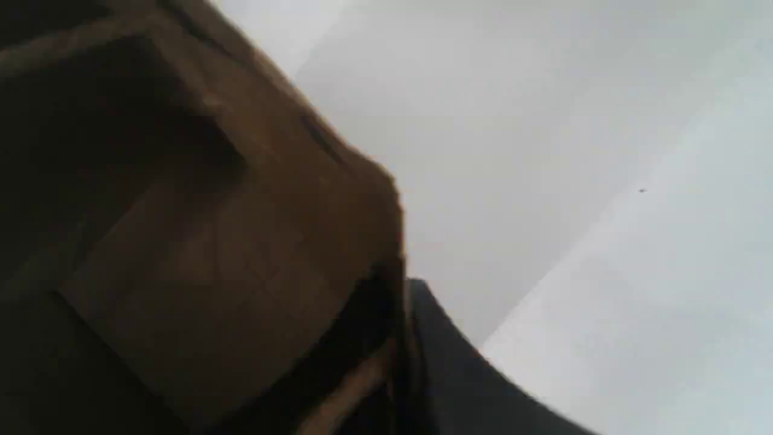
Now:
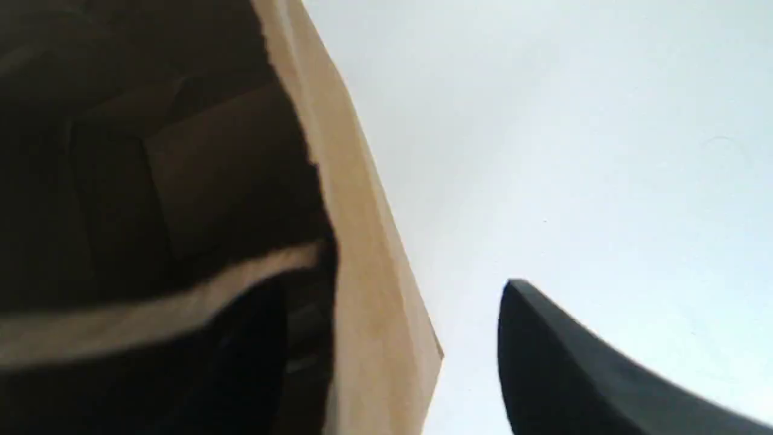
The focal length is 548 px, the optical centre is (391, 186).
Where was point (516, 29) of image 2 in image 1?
out of view
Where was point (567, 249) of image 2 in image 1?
out of view
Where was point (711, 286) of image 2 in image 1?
out of view
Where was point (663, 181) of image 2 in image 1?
out of view
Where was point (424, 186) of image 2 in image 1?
[741, 268]
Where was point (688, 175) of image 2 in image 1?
out of view
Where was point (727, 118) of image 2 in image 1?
out of view
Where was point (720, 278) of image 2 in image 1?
out of view
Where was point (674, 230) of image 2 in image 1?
out of view
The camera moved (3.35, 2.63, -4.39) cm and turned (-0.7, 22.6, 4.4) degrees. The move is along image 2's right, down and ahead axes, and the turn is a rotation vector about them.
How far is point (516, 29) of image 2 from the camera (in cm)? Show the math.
Match in image 1: out of view, so can't triangulate
Estimated depth ≈ 35.0 cm
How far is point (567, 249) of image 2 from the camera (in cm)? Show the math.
Match in image 1: out of view, so can't triangulate
Estimated depth ≈ 33.6 cm
